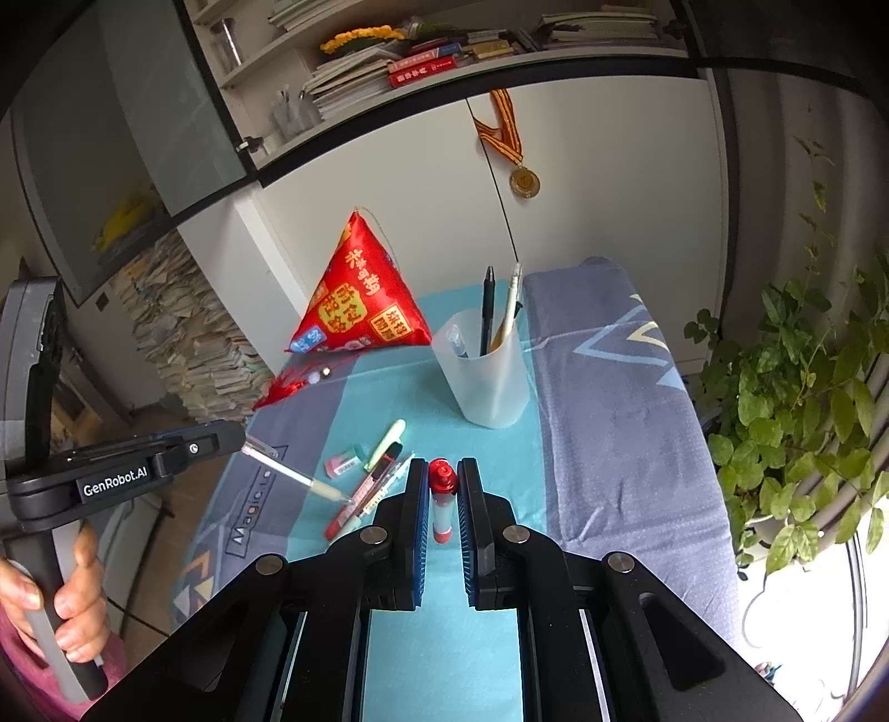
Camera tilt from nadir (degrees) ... 53
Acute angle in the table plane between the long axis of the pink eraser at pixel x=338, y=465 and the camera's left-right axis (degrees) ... 27
